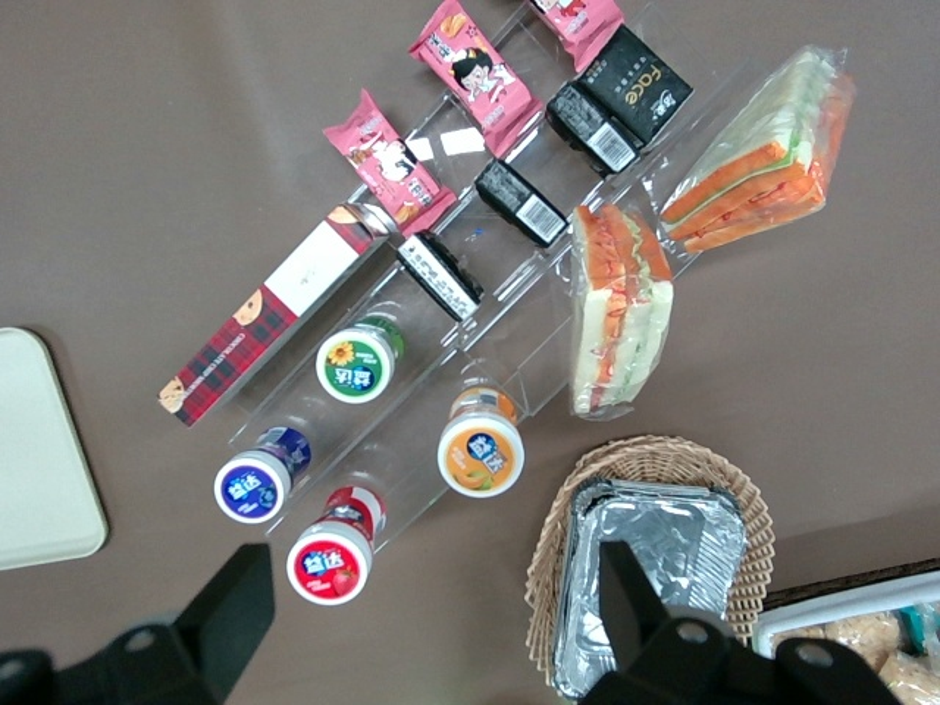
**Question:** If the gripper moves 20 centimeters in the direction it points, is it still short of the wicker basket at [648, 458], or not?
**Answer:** Yes.

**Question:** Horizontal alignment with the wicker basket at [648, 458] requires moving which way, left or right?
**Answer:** Right.

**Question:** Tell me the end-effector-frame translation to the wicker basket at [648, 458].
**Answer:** Right by 17.4 centimeters, down by 9.9 centimeters, forward by 38.4 centimeters.

